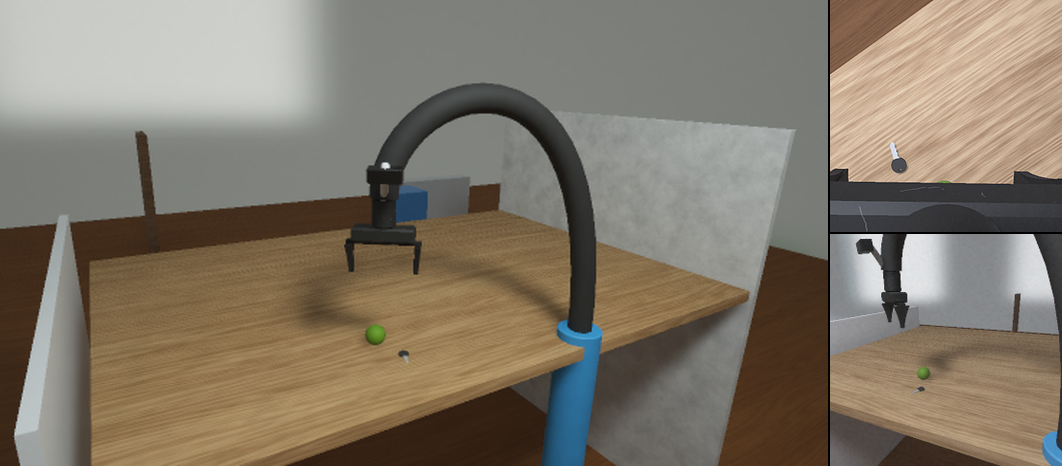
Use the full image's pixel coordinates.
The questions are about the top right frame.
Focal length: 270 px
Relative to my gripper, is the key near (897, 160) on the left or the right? left
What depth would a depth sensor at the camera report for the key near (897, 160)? roughly 35.1 cm
